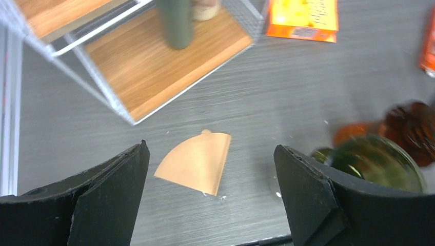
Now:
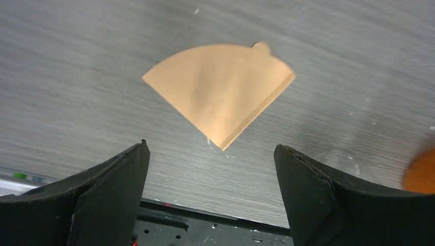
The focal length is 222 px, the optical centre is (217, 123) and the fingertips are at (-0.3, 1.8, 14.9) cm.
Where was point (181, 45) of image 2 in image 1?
[167, 150]
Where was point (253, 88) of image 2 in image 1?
[212, 152]
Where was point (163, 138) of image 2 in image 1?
[178, 205]
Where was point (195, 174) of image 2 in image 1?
[207, 220]
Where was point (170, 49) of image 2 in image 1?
[163, 155]
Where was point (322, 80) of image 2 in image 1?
[245, 130]
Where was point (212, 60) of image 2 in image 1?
[184, 149]
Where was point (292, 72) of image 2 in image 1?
[227, 134]
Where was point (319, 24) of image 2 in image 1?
[226, 108]
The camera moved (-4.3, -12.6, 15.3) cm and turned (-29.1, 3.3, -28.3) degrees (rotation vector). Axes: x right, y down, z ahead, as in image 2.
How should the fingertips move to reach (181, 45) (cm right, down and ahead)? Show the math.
Match in image 1: (167, 150)
Lens distortion: small
Corrected for the turn = (167, 150) rotated by (29.1, -3.3, 28.3) degrees = (170, 2)
Disparity in y = 2 - 45 = -43 px
Pixels from centre = 2 - 123 = -121 px
Depth = (focal length × move down - pixels from centre × move ahead) / disparity = (222 × (-12.6) - (-121) × 15.3) / (-43) = (-2797.2 - (-1851.3)) / (-43) = -945.9 / (-43) = 22.0 cm
Right of the camera = (x - centre x) × depth / focal length = (181 - 217) × 22.0 / 222 = -3.6 cm
Down from the camera = (y - centre y) × depth / focal length = (45 - 123) × 22.0 / 222 = -7.7 cm
From the fingertips = (right, down, depth) - fingertips = (-3.6, -7.7, 22.0) - (-0.3, 1.8, 14.9) = (-3.3, -9.5, 7.1) cm
If I closed now, would that point be between the fingertips? no
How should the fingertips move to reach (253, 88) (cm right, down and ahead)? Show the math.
Match in image 1: (212, 152)
Lens distortion: small
Corrected for the turn = (212, 152) rotated by (29.1, -3.3, 28.3) degrees = (214, 30)
Disparity in y = 30 - 88 = -58 px
Pixels from centre = 30 - 123 = -93 px
Depth = (focal length × move down - pixels from centre × move ahead) / disparity = (222 × (-12.6) - (-93) × 15.3) / (-58) = (-2797.2 - (-1422.9)) / (-58) = -1374.3 / (-58) = 23.7 cm
Right of the camera = (x - centre x) × depth / focal length = (253 - 217) × 23.7 / 222 = 3.8 cm
Down from the camera = (y - centre y) × depth / focal length = (88 - 123) × 23.7 / 222 = -3.7 cm
From the fingertips = (right, down, depth) - fingertips = (3.8, -3.7, 23.7) - (-0.3, 1.8, 14.9) = (4.1, -5.5, 8.8) cm
If I closed now, would that point be between the fingertips? no
